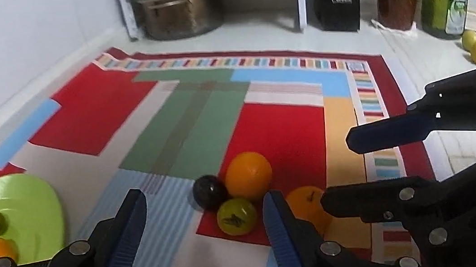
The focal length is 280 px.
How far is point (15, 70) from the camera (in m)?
0.368
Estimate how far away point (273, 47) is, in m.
0.471
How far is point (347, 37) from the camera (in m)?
0.468
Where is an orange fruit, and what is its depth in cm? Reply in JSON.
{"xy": [248, 176], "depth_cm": 20.4}
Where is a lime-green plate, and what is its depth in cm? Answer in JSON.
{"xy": [28, 202], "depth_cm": 24.3}
